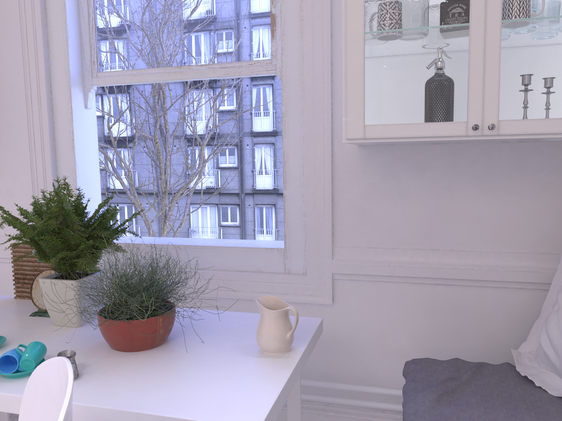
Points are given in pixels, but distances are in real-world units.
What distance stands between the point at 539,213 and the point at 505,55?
0.66 metres

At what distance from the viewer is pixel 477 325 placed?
1.87 m

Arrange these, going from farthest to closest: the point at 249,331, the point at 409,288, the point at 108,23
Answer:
the point at 108,23, the point at 409,288, the point at 249,331

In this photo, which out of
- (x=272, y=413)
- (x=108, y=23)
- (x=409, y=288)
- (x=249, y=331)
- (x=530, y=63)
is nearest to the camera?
(x=272, y=413)

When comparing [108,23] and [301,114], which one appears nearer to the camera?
[301,114]

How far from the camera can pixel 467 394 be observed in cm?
145

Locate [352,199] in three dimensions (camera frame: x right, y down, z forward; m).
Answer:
(0.29, -0.04, 1.94)

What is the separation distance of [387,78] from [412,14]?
0.19 m

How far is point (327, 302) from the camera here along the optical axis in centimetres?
200

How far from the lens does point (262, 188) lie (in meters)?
5.55

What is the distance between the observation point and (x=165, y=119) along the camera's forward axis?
366 cm

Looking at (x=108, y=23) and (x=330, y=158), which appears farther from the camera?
(x=108, y=23)

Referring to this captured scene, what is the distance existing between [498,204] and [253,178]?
394 cm

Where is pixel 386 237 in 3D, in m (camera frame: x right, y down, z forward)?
(0.42, 0.11, 1.92)

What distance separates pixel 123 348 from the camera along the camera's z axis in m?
1.45

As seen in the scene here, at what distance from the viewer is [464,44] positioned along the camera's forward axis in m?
1.41

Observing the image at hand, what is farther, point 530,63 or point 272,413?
point 530,63

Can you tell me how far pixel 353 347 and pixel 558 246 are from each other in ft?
2.84

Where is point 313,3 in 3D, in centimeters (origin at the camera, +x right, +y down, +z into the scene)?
(13, -81, 190)

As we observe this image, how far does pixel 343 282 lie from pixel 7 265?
5.54 feet

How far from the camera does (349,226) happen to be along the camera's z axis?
196 cm

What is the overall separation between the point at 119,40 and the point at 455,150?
5.27 ft

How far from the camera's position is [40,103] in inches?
90.0
